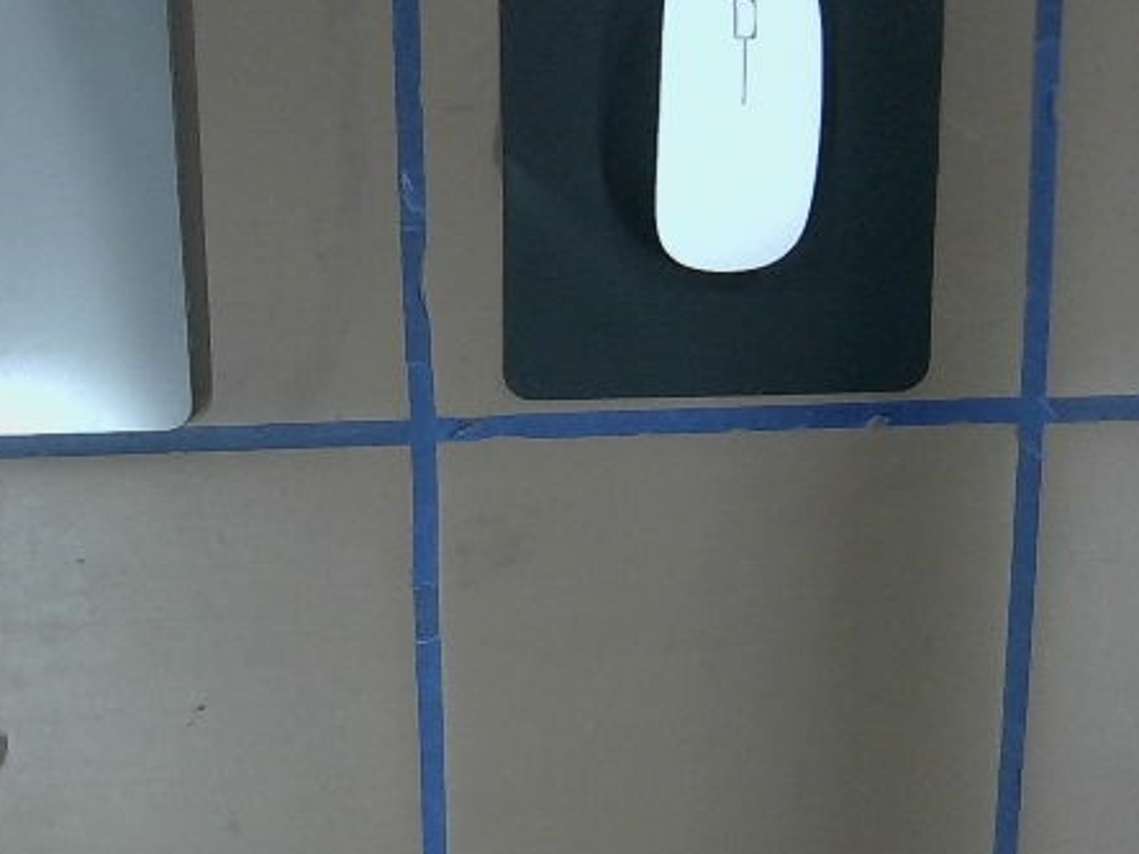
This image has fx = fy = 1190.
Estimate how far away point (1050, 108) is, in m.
0.447
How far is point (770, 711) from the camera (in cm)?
48.9
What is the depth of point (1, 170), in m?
0.444
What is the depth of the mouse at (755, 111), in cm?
42.6
